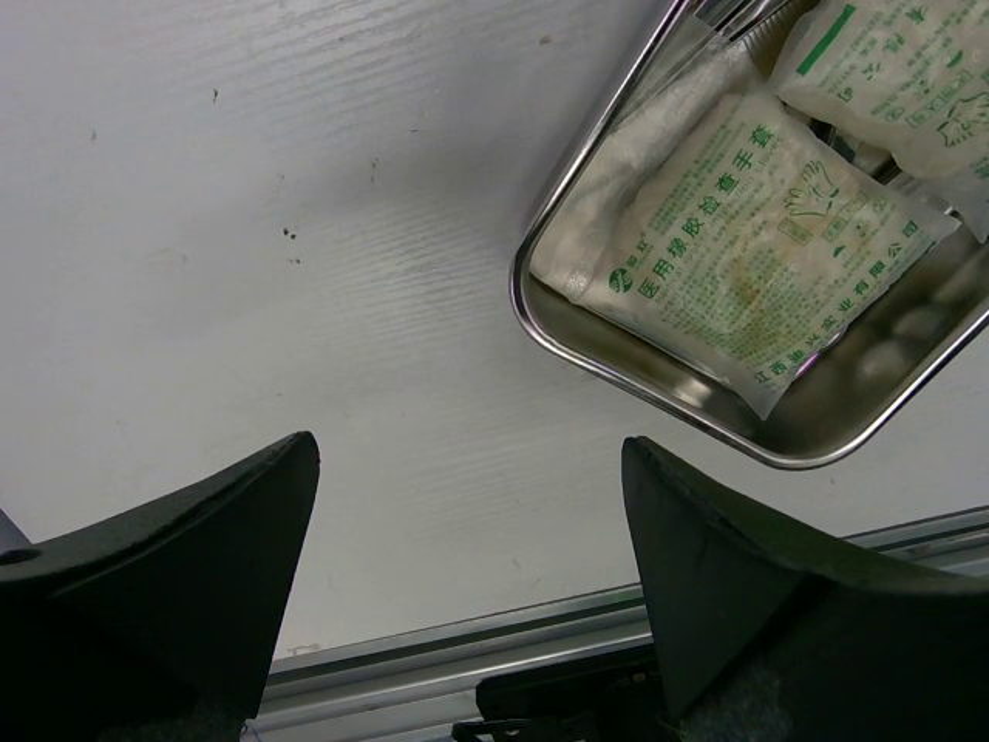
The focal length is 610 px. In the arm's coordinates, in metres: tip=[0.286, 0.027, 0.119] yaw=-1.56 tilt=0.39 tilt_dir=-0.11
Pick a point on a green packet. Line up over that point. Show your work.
Green packet: pixel (753, 248)
Going straight down, the gripper lands at: (470, 293)
Offset right in the image ≈ 0.099 m
Offset up in the image ≈ 0.025 m
Image right, in the arm's axes = (cos(yaw), sin(yaw)) = (cos(-1.56), sin(-1.56)) = (0.011, -1.000)
Image up, in the arm's axes = (-sin(yaw), cos(yaw)) = (1.000, 0.011)
Move = offset right × image right + offset up × image up = 0.099 × (0.011, -1.000) + 0.025 × (1.000, 0.011) = (0.026, -0.099) m
New position = tip + move = (0.286, 0.027) + (0.026, -0.099) = (0.312, -0.072) m
Length of the move = √(0.026² + (-0.099)²) = 0.102 m
Lined up already (within 0.02 m)? 0.102 ≥ 0.02, so no
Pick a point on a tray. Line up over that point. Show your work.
Tray: pixel (935, 309)
Going straight down, the gripper lands at: (470, 293)
Offset right in the image ≈ 0.170 m
Offset up in the image ≈ 0.002 m
Image right, in the arm's axes = (cos(yaw), sin(yaw)) = (cos(-1.56), sin(-1.56)) = (0.011, -1.000)
Image up, in the arm's axes = (-sin(yaw), cos(yaw)) = (1.000, 0.011)
Move = offset right × image right + offset up × image up = 0.170 × (0.011, -1.000) + 0.002 × (1.000, 0.011) = (0.004, -0.170) m
New position = tip + move = (0.286, 0.027) + (0.004, -0.170) = (0.290, -0.143) m
Length of the move = √(0.004² + (-0.170)²) = 0.170 m
Lined up already (within 0.02 m)? 0.170 ≥ 0.02, so no
